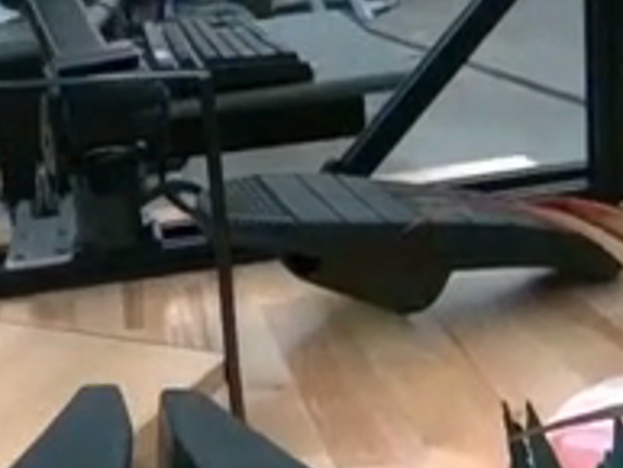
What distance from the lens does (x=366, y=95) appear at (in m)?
1.072

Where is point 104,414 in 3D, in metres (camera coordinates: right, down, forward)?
(-0.019, 0.017, 0.095)

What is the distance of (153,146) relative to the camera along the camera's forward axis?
0.745 m

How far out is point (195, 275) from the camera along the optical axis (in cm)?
75.5

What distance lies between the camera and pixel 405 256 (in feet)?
2.163

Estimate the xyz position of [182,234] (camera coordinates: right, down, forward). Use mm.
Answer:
(-99, 0, 791)

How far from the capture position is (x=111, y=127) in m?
0.716

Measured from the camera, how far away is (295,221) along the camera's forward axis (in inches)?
25.38

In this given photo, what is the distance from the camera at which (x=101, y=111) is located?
2.324 ft

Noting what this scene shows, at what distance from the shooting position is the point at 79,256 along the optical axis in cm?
76.2

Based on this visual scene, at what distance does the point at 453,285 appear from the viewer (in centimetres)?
70.9
